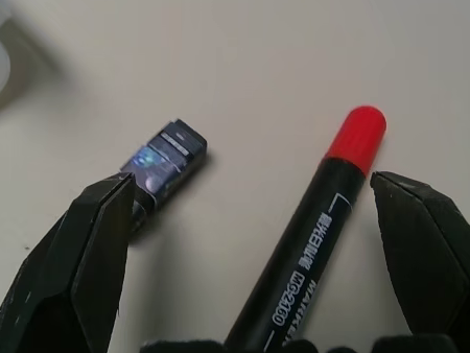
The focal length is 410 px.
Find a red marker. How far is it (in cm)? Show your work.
Position in the image: (318, 233)
Edges: (289, 222), (334, 246)
Size in the image = sqrt((334 - 289)**2 + (246 - 222)**2) = 51 px
Real size ~ 1.7 cm
Depth = focal length * real size / size in the image = 410 * 1.7 / 51 = 13.7 cm
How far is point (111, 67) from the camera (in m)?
0.17
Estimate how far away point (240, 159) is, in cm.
16.1
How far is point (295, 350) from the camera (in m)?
0.06
